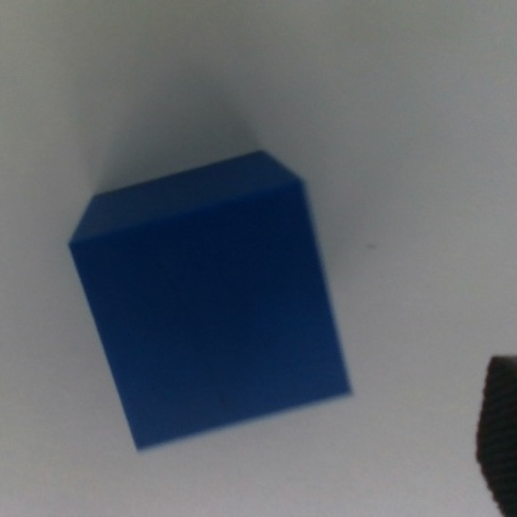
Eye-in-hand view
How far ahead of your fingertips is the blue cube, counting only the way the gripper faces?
0.025 metres.
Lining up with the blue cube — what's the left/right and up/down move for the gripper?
Move 0.002 metres to the left and 0.009 metres up to align with the blue cube.
